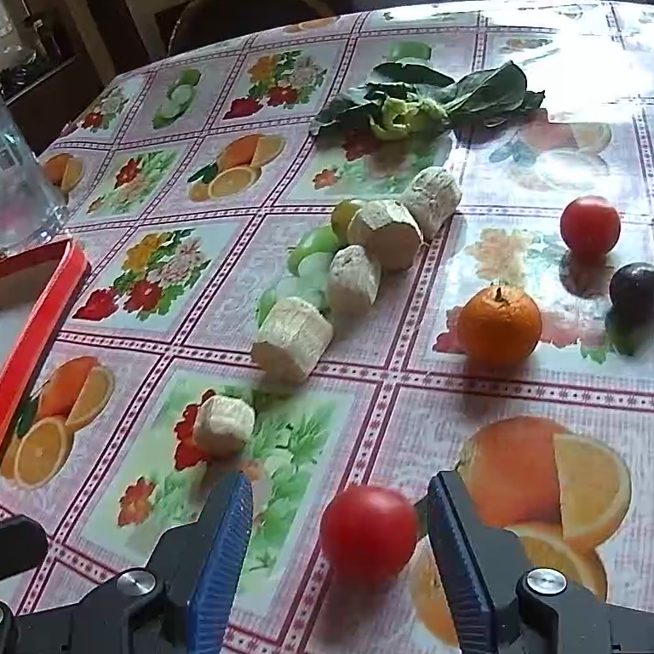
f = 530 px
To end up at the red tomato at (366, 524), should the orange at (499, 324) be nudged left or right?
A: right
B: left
B

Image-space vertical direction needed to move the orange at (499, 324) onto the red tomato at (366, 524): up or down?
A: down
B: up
A

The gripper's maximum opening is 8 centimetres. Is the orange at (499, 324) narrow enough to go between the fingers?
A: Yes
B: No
A

